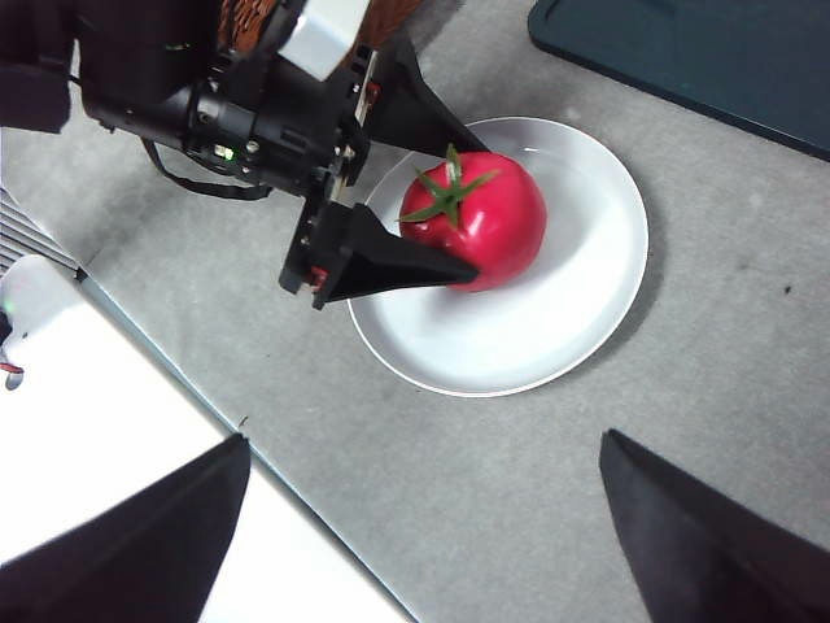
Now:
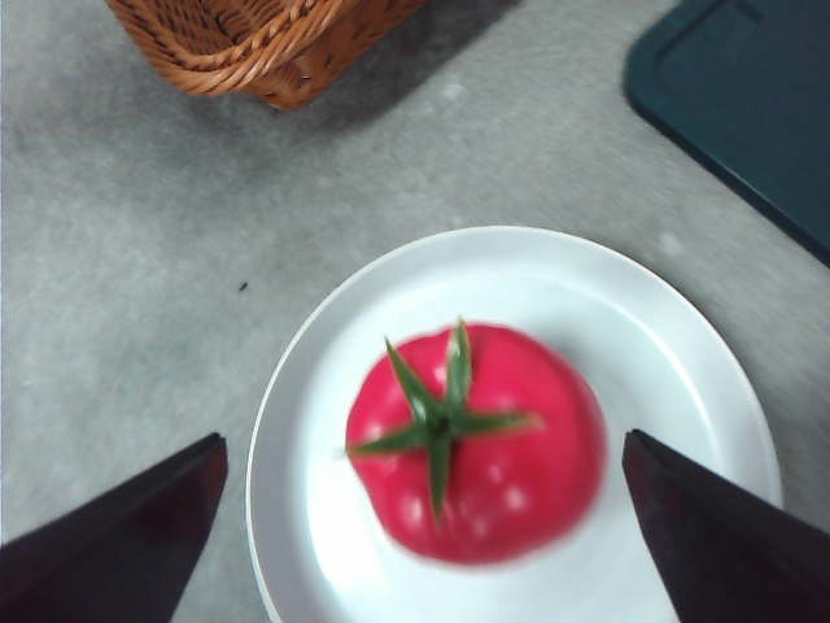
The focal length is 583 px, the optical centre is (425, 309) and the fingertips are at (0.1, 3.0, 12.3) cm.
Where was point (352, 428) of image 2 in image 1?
[402, 213]
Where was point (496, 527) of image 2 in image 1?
[485, 240]
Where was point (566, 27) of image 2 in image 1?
[490, 14]
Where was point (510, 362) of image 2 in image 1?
[481, 163]
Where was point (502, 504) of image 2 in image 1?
[485, 228]
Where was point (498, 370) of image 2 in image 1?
[475, 166]
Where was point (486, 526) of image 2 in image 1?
[481, 240]
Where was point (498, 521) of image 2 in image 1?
[485, 237]
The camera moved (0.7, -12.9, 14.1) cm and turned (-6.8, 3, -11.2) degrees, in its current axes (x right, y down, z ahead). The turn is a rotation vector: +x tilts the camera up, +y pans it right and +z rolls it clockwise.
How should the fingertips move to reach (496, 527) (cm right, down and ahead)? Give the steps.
In image 1: (485, 240)
Lens distortion: small
With the camera's turn undone = (485, 240) rotated by (6.8, -3, 11.2) degrees = (475, 180)
Shift in y = 180 - 527 = -347 px
Pixels from centre = 180 - 309 = -129 px
Depth = (focal length × move down - pixels from centre × move ahead) / shift = (583 × (-12.9) - (-129) × 14.1) / (-347) = (-7520.7 - (-1818.9)) / (-347) = -5701.8 / (-347) = 16.4 cm
Right of the camera = (x - centre x) × depth / focal length = (496 - 425) × 16.4 / 583 = 2.0 cm
Down from the camera = (y - centre y) × depth / focal length = (527 - 309) × 16.4 / 583 = 6.1 cm
From the fingertips = (right, down, depth) - fingertips = (2.0, 6.1, 16.4) - (0.1, 3.0, 12.3) = (1.9, 3.1, 4.1) cm
Between the fingers? no
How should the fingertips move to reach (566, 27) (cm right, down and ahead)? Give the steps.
In image 1: (490, 14)
Lens distortion: small
With the camera's turn undone = (490, 14) rotated by (6.8, -3, 11.2) degrees = (529, -59)
Shift in y = -59 - 27 = -86 px
Pixels from centre = -59 - 309 = -368 px
Depth = (focal length × move down - pixels from centre × move ahead) / shift = (583 × (-12.9) - (-368) × 14.1) / (-86) = (-7520.7 - (-5188.8)) / (-86) = -2331.9 / (-86) = 27.1 cm
Right of the camera = (x - centre x) × depth / focal length = (566 - 425) × 27.1 / 583 = 6.6 cm
Down from the camera = (y - centre y) × depth / focal length = (27 - 309) × 27.1 / 583 = -13.1 cm
From the fingertips = (right, down, depth) - fingertips = (6.6, -13.1, 27.1) - (0.1, 3.0, 12.3) = (6.5, -16.1, 14.8) cm
Between the fingers? no
